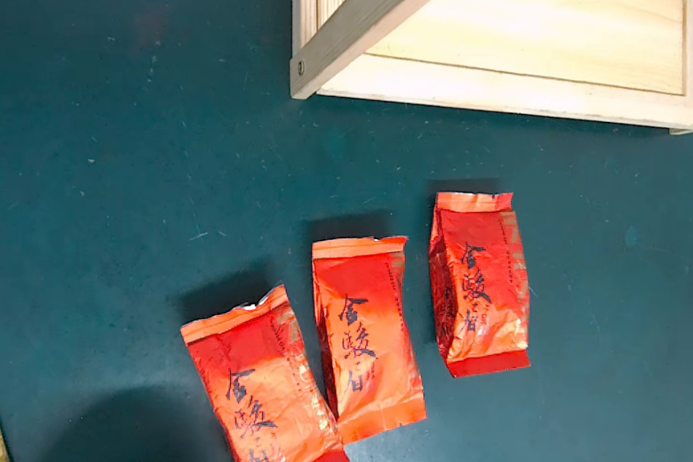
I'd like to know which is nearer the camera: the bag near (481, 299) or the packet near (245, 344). the packet
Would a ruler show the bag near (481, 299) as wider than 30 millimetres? yes
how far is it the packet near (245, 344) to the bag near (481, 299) 0.136 metres
